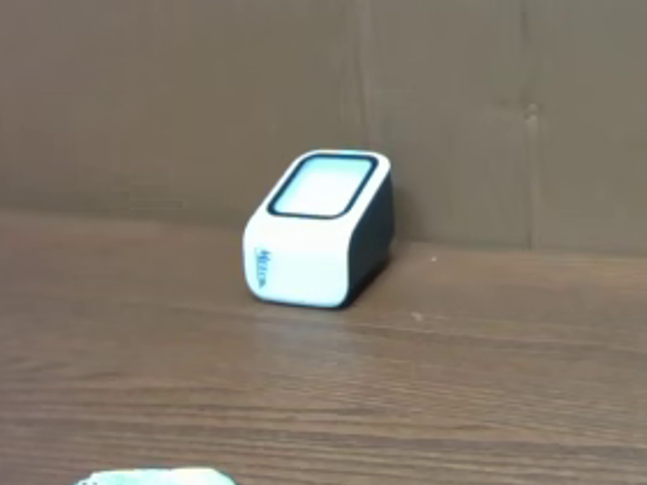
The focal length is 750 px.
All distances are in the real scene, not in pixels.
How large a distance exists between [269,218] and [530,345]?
0.731 feet

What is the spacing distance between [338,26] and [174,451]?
1.237ft

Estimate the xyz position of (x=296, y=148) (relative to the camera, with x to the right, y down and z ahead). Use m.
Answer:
(-0.020, -0.086, 0.718)

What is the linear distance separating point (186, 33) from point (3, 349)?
0.321 metres

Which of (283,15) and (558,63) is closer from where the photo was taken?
(558,63)

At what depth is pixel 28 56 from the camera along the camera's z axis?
850mm

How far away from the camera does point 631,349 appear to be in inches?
18.00

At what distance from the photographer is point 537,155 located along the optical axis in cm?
60.2

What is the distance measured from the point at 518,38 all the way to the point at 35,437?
431mm

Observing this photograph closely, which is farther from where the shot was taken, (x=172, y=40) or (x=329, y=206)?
(x=172, y=40)

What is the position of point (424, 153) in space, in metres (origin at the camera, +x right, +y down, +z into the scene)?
(0.090, -0.077, 0.653)

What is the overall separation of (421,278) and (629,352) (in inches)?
7.67

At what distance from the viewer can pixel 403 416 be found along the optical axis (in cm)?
43.2

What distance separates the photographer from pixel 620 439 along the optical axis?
37.9 cm

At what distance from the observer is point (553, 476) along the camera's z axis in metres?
0.362

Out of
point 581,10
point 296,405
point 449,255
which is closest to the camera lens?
point 296,405

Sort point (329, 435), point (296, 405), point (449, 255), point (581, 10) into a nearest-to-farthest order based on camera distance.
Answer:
point (329, 435) < point (296, 405) < point (581, 10) < point (449, 255)

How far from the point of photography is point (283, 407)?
463 mm

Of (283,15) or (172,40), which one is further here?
(172,40)

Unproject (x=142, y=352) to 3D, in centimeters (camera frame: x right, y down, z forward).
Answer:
(-12.2, 7.7, 55.6)

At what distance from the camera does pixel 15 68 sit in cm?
86.6

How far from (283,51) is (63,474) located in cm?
40.0

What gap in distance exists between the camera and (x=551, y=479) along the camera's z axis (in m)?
0.361
